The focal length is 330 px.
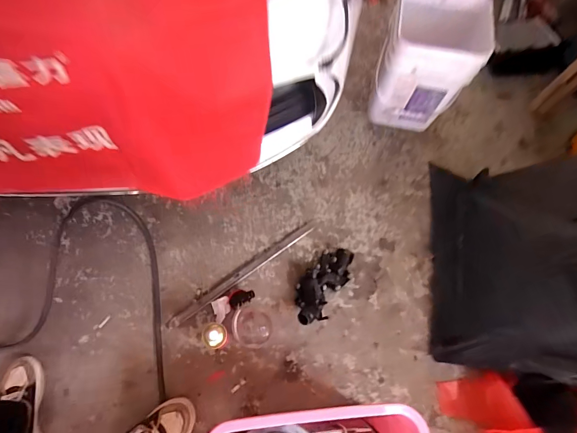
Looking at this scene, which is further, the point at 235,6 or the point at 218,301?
the point at 218,301

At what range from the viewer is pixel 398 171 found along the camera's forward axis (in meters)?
1.25

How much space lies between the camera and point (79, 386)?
927 mm

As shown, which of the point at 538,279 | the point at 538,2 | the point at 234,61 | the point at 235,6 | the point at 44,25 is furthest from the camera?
the point at 538,2

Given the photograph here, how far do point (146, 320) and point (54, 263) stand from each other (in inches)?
14.43

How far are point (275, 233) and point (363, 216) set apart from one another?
312 mm

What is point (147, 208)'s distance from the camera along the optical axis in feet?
3.66

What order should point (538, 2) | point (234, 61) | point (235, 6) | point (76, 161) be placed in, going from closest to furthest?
point (235, 6) → point (234, 61) → point (76, 161) → point (538, 2)

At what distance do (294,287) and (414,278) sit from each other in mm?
390

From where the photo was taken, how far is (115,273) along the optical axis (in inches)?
41.01

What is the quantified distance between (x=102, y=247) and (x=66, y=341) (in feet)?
0.98

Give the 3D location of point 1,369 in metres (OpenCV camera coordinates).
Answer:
(-0.857, 0.455, 0.943)

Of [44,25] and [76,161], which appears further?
[76,161]

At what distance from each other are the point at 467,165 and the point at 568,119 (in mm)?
442

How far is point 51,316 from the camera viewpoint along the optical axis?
0.99 meters

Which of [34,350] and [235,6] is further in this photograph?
[34,350]

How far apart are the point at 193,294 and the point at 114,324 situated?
0.846 feet

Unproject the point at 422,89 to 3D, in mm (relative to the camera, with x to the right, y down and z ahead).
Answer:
(433, -412, 1114)

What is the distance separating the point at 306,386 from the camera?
3.180ft

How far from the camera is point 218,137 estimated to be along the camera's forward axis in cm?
70.2

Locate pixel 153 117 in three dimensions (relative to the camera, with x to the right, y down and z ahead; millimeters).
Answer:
(-256, -186, 611)

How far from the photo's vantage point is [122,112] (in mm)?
583

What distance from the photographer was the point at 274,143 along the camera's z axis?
901 millimetres
